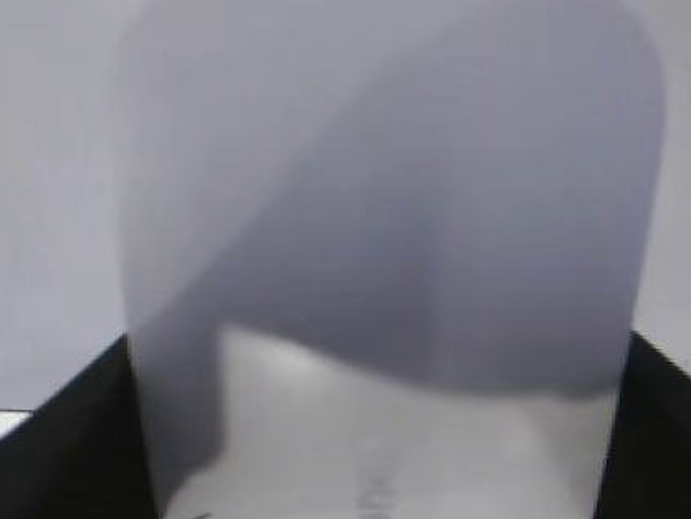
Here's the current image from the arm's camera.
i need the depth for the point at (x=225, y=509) About 0.111 metres from the camera.
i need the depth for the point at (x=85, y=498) About 0.090 metres from the camera.
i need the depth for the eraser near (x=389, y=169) About 0.091 metres from the camera.
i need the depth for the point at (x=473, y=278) About 0.095 metres from the camera.
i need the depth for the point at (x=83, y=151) About 0.229 metres from the camera.
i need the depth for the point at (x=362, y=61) About 0.087 metres from the camera.
